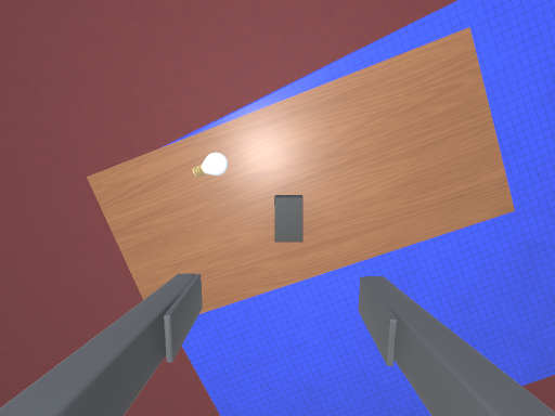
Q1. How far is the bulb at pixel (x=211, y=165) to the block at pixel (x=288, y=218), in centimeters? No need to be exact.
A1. approximately 12 cm

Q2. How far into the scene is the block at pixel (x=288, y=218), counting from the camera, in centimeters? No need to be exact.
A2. approximately 37 cm

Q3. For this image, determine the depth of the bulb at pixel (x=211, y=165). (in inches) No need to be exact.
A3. approximately 14 in

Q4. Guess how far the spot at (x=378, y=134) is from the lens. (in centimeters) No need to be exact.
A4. approximately 38 cm

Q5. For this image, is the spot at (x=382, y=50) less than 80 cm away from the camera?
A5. yes

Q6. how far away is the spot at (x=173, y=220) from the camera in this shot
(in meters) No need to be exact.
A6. approximately 0.41 m

